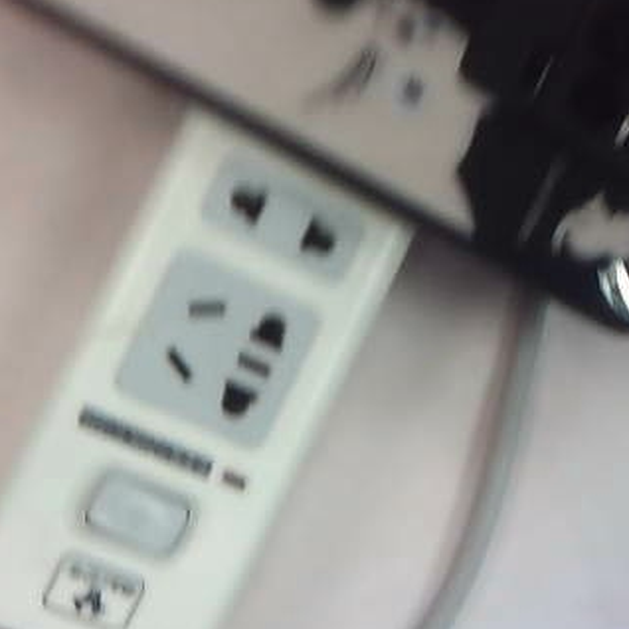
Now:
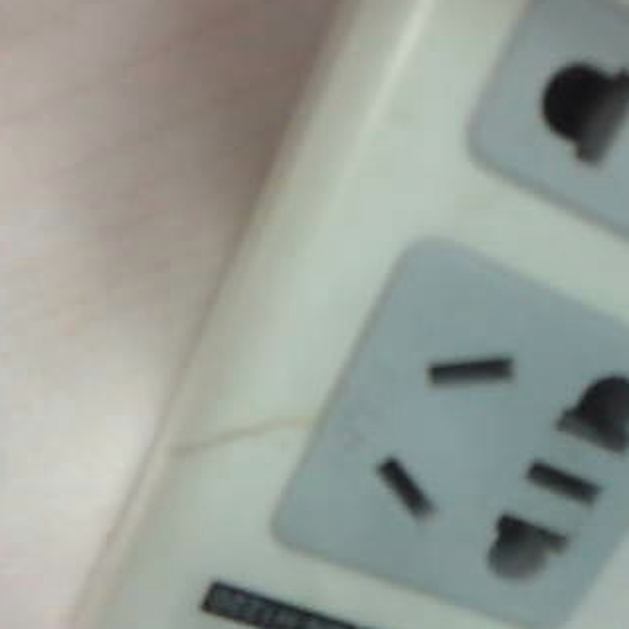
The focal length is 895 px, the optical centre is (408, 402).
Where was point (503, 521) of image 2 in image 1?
[227, 383]
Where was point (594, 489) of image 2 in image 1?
[268, 370]
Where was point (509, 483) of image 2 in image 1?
[228, 364]
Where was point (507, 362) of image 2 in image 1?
[223, 305]
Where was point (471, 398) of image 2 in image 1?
[208, 321]
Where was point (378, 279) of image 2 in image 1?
[165, 264]
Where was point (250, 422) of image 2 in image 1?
[107, 327]
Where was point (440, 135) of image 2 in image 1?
[190, 207]
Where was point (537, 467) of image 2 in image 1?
[241, 358]
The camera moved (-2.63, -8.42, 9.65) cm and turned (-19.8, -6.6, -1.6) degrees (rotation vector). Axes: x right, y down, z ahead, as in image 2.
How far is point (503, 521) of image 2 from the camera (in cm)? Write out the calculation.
Same point in image 1: (227, 383)
Lens distortion: small
Corrected for the turn = (227, 383) rotated by (19.8, 6.6, 1.6) degrees = (329, 57)
Parallax in y = 57 − 521 = -464 px
Pixels from centre = 57 − 402 = -345 px
Depth = (focal length × move down − pixels from centre × move ahead) ÷ parallax = (895 × (-8.42) − (-345) × 9.65) ÷ (-464) = (-7535.9 − (-3329.25)) ÷ (-464) = -4206.65 ÷ (-464) = 9.1 cm
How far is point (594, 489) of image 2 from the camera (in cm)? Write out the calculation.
Same point in image 1: (268, 370)
Lens distortion: small
Corrected for the turn = (268, 370) rotated by (19.8, 6.6, 1.6) degrees = (372, 42)
Parallax in y = 42 − 489 = -447 px
Pixels from centre = 42 − 402 = -360 px
Depth = (focal length × move down − pixels from centre × move ahead) ÷ parallax = (895 × (-8.42) − (-360) × 9.65) ÷ (-447) = (-7535.9 − (-3474)) ÷ (-447) = -4061.9 ÷ (-447) = 9.1 cm
